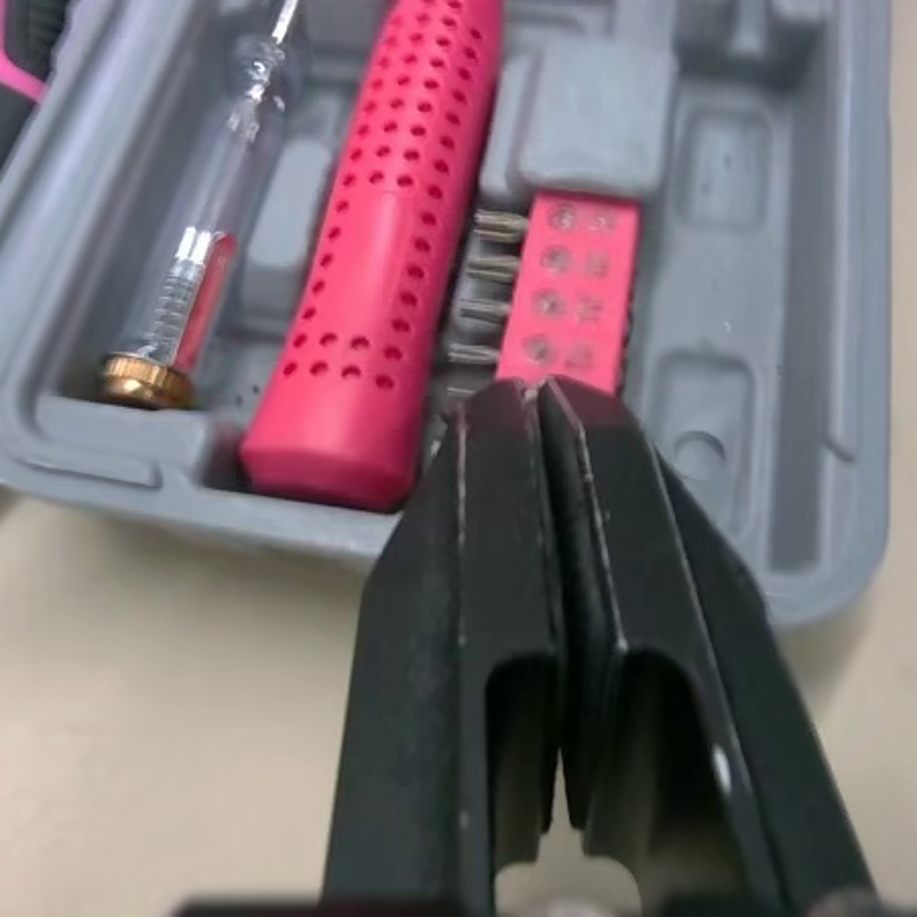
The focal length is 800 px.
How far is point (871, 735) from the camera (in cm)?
10.5
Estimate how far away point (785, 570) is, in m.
0.103
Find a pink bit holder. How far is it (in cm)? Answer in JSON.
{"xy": [562, 299], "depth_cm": 11.4}
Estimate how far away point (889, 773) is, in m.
0.102
